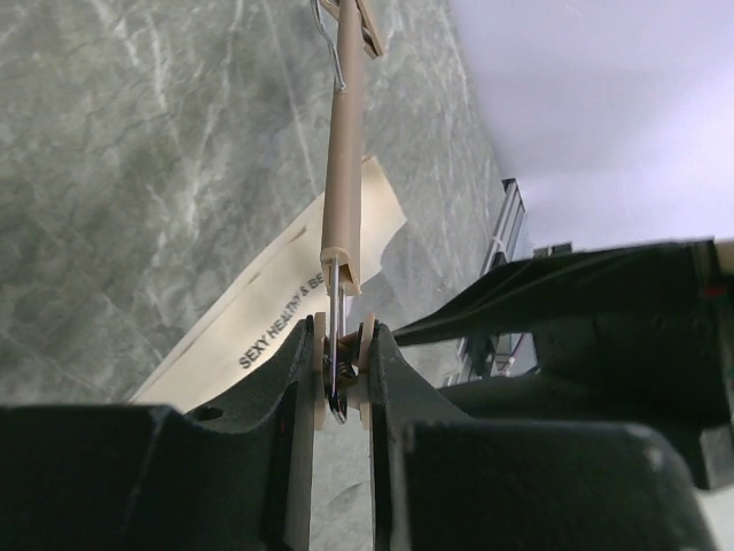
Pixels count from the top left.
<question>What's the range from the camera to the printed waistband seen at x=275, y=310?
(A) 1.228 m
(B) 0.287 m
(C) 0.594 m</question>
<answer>(B) 0.287 m</answer>
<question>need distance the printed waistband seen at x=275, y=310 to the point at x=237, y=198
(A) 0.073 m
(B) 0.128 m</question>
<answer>(A) 0.073 m</answer>
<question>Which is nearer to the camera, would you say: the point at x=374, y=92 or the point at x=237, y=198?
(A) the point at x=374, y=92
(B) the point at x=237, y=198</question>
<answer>(B) the point at x=237, y=198</answer>
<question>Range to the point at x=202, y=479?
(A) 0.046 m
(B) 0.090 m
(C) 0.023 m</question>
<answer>(A) 0.046 m</answer>
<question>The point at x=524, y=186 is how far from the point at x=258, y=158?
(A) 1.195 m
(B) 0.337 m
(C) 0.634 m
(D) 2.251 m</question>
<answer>(C) 0.634 m</answer>
